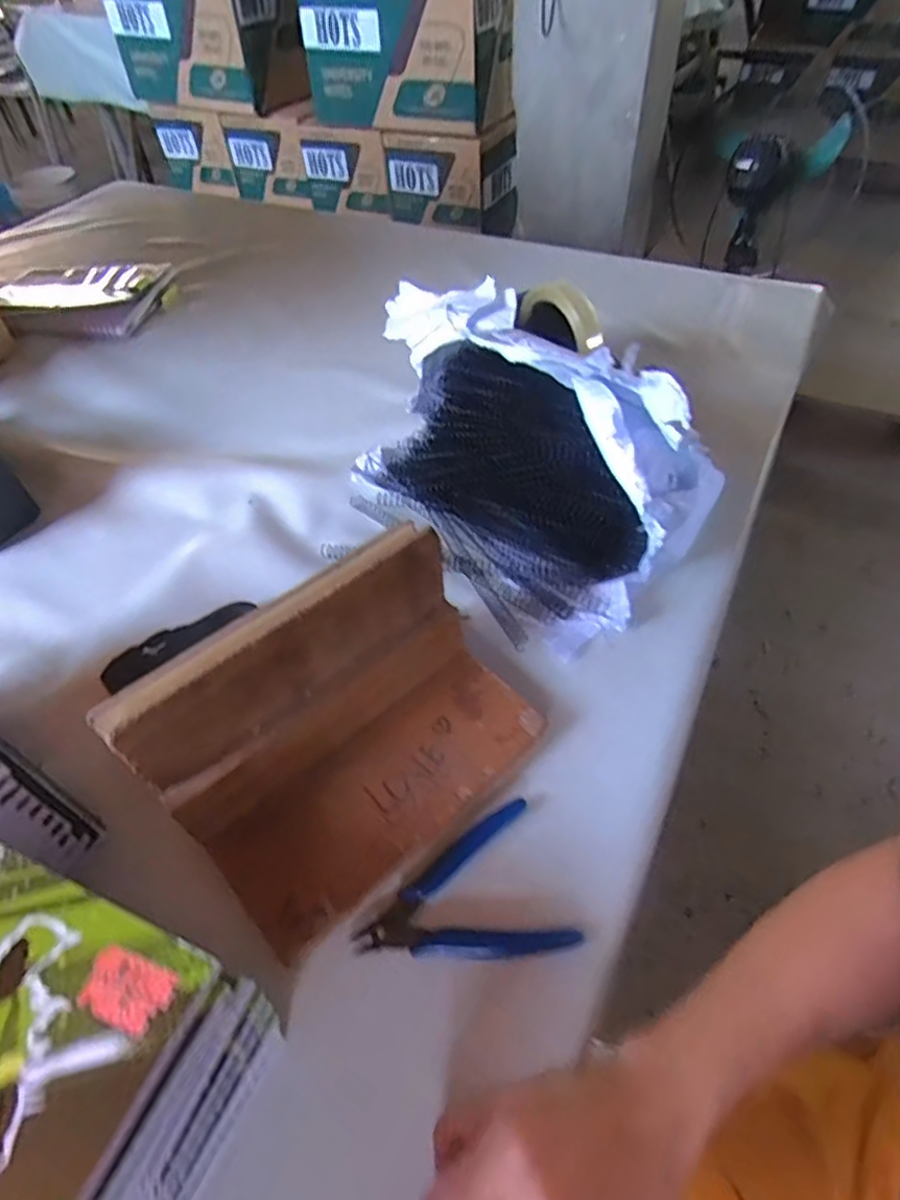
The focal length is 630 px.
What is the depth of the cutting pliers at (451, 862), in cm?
36.6
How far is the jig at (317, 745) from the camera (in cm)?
36.8
